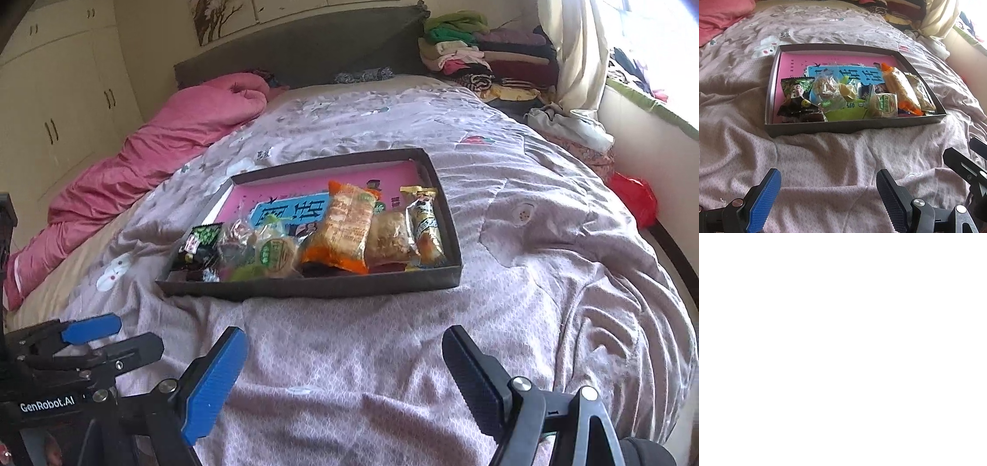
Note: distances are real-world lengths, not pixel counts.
### From the spot at pixel x=923, y=24, how far is the spot at pixel x=904, y=107?
1.803 m

### closest to cam between the mauve patterned quilt at pixel x=732, y=134 and the spot at pixel x=920, y=46?
The mauve patterned quilt at pixel x=732, y=134

### How do the spot at pixel x=768, y=168 and the dark green-topped foil packet at pixel x=797, y=95 compare, which is closer to the camera?
The spot at pixel x=768, y=168

### Can you tell me whether the spot at pixel x=923, y=24 or the spot at pixel x=904, y=107 is closer to the camera?
The spot at pixel x=904, y=107

### Please identify which of the spot at pixel x=874, y=185 and the spot at pixel x=919, y=16 is nearest the camera.
The spot at pixel x=874, y=185

